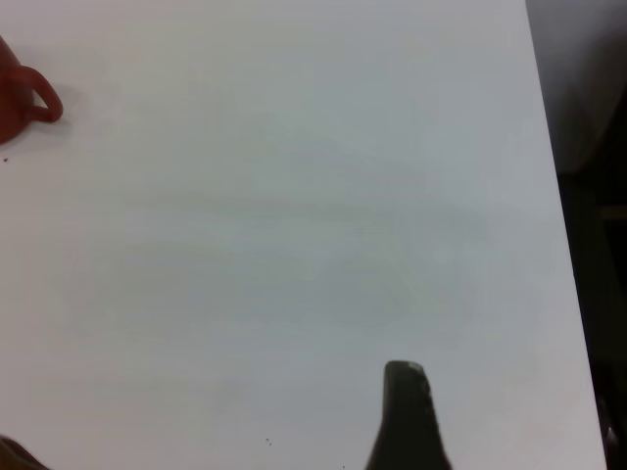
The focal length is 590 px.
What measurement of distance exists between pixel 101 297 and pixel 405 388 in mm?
437

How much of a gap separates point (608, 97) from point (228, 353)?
88.9cm

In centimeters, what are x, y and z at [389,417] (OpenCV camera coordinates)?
(1.4, 3.1, 10.3)

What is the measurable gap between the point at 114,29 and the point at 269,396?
1.434 feet

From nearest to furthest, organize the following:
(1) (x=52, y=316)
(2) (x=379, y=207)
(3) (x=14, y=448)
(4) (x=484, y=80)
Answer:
1. (3) (x=14, y=448)
2. (1) (x=52, y=316)
3. (2) (x=379, y=207)
4. (4) (x=484, y=80)

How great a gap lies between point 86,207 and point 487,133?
0.393 m

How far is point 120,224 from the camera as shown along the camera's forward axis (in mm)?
538

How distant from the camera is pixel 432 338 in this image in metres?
0.496

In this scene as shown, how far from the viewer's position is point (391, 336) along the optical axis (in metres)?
0.496

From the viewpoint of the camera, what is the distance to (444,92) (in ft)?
2.057

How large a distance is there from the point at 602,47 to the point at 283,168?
66.8 centimetres

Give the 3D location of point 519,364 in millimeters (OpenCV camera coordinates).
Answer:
(172, 101, 488)

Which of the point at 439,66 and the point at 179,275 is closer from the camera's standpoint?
the point at 179,275

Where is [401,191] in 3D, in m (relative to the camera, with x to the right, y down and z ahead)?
(0.088, -0.046, 0.566)

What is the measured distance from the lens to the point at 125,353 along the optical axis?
1.579 ft

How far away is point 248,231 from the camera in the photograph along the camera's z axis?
21.22 inches

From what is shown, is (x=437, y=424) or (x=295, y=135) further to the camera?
(x=295, y=135)

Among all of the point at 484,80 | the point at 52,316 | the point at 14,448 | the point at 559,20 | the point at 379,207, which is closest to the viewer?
the point at 14,448

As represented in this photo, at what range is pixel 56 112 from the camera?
56.6cm

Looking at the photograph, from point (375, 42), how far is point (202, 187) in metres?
0.261

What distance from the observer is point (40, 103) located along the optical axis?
1.921 ft

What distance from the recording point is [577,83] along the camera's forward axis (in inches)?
40.65

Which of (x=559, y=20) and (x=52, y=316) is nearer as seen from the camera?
(x=52, y=316)
